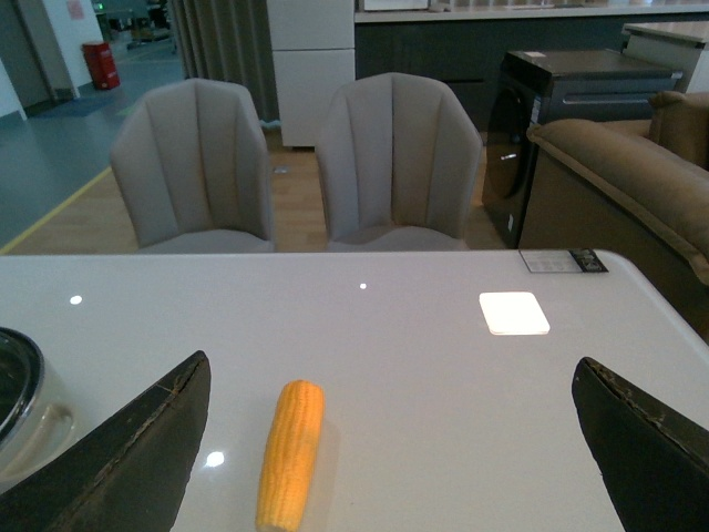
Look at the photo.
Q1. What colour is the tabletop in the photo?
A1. White

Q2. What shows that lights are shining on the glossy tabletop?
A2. Small bright reflections are visible on its surface.

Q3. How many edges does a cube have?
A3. Twelve

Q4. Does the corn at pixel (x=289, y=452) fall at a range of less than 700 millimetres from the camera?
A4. Yes

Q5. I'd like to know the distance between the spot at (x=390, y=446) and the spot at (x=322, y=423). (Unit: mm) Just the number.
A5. 80

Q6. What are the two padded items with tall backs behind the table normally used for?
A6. They are chairs, used for sitting on.

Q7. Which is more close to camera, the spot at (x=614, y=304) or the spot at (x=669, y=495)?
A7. spot at (x=669, y=495)

